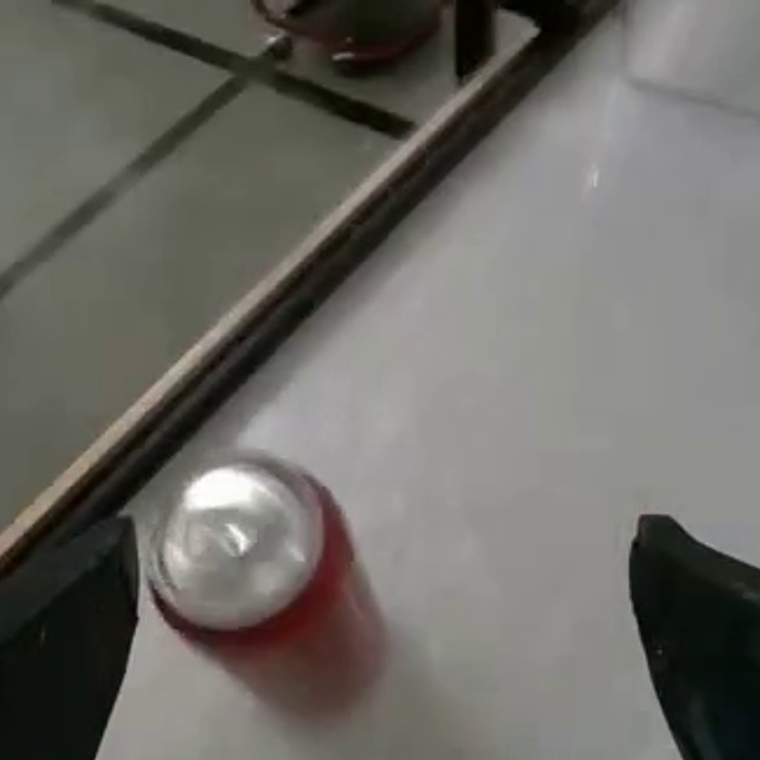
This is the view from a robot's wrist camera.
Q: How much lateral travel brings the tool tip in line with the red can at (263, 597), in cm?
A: Left: 2.6 cm.
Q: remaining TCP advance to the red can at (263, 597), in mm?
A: Approx. 90 mm.
